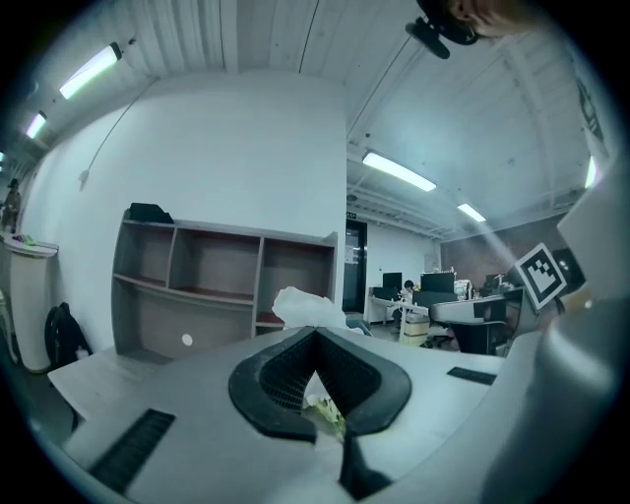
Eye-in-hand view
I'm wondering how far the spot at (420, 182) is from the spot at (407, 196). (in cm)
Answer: Estimated: 111.7 centimeters.
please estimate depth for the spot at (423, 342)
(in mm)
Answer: Close to 1972 millimeters.
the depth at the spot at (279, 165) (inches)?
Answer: I'd say 25.1 inches.
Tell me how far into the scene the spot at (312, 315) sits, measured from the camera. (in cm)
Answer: 10.8 centimeters from the camera.
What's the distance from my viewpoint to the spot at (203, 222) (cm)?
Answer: Looks like 52.1 centimeters.
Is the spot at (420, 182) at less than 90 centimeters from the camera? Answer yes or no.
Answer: No
